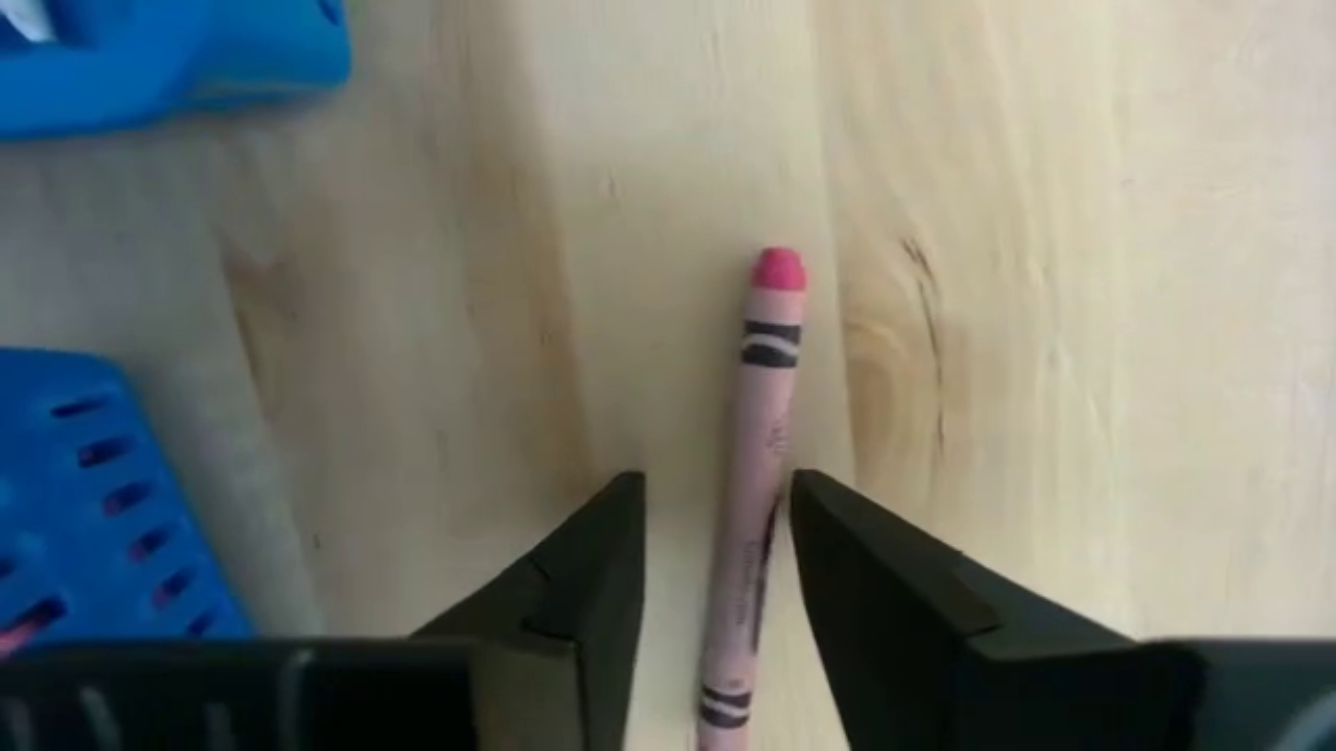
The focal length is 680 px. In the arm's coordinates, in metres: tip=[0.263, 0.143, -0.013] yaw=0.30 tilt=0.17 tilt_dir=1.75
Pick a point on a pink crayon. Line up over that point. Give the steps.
Pink crayon: at (746, 501)
Going straight down, the gripper lands at: (728, 493)
Gap right in the image ≈ 0.002 m
Gap up in the image ≈ 0.000 m
Image right, in the arm's axes = (cos(yaw), sin(yaw)) = (cos(0.30), sin(0.30)) = (0.955, 0.296)
Image up, in the arm's axes = (-sin(yaw), cos(yaw)) = (-0.296, 0.955)
Move = gap right × image right + gap up × image up = 0.002 × (0.955, 0.296) + 0.000 × (-0.296, 0.955) = (0.002, 0.001) m
New position = tip + move = (0.263, 0.143) + (0.002, 0.001) = (0.265, 0.144) m
Length of the move = √(0.002² + 0.001²) = 0.002 m
Already lined up (within 0.02 m)? 0.002 < 0.02, so yes
